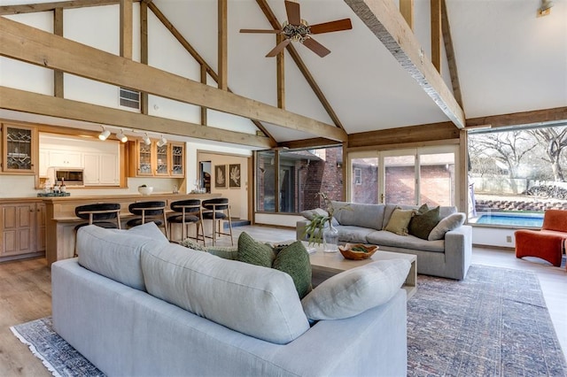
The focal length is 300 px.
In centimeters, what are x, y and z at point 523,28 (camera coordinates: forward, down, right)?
(401, -211, 316)

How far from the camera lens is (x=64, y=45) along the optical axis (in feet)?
9.03

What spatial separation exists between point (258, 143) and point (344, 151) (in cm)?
230

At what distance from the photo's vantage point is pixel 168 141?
23.2 feet

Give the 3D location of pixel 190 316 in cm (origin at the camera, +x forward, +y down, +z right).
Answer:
(134, 56, -41)

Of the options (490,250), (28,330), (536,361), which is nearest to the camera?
(536,361)

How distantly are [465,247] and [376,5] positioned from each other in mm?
2963

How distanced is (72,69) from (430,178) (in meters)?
6.00

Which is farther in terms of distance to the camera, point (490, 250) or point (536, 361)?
point (490, 250)

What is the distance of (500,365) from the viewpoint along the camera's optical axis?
198 centimetres

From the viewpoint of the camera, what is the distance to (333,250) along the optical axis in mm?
3248

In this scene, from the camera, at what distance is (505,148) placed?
18.2 feet

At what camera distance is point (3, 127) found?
4789mm

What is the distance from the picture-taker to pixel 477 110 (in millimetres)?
5426

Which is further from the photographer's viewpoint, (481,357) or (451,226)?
(451,226)

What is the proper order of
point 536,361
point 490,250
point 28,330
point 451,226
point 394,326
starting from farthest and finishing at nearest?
1. point 490,250
2. point 451,226
3. point 28,330
4. point 536,361
5. point 394,326

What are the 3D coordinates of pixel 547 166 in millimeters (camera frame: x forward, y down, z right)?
(5145, -367, 4477)

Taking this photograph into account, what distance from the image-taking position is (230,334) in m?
1.18

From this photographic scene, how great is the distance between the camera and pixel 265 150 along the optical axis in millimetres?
8797

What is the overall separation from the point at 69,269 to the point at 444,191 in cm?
607

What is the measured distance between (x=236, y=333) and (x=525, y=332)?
249 cm

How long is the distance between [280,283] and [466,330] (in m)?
2.12

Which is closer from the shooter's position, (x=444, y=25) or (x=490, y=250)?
(x=444, y=25)
